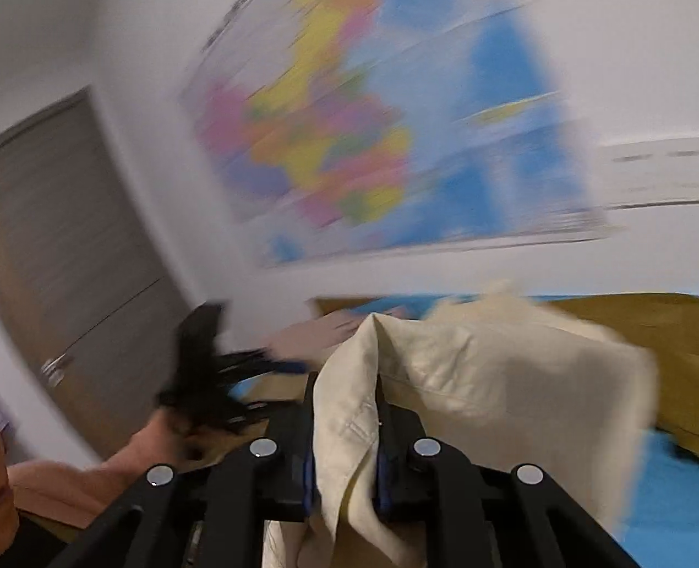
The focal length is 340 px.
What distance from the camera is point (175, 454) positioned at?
334mm

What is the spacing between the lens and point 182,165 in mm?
1032

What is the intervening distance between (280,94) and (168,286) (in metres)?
1.23

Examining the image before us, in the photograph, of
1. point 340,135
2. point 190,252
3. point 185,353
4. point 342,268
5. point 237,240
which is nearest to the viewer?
point 185,353

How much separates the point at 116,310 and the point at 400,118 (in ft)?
4.99

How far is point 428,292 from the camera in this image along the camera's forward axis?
657 millimetres

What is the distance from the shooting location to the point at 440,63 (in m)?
0.40

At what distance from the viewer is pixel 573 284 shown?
0.44 metres

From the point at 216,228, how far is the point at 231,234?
0.333ft

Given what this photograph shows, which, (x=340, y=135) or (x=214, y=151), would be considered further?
(x=214, y=151)

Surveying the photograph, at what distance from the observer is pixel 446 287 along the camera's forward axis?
2.028ft

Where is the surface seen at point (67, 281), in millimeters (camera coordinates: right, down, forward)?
(-1341, -42, 1216)

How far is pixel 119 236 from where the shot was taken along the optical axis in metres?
1.36

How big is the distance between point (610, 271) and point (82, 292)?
6.125 ft

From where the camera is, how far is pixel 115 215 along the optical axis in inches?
52.84

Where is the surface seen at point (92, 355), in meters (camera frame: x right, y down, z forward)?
(-1.237, 0.322, 1.266)

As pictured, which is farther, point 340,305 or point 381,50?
point 340,305

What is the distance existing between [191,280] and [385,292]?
1.17 meters

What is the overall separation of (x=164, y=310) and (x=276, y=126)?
1205 millimetres

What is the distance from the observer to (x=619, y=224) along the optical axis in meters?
0.35

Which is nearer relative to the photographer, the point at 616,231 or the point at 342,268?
the point at 616,231

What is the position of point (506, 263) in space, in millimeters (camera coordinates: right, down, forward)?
(253, -36, 508)

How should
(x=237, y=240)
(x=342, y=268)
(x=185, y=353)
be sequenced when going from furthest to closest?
1. (x=237, y=240)
2. (x=342, y=268)
3. (x=185, y=353)
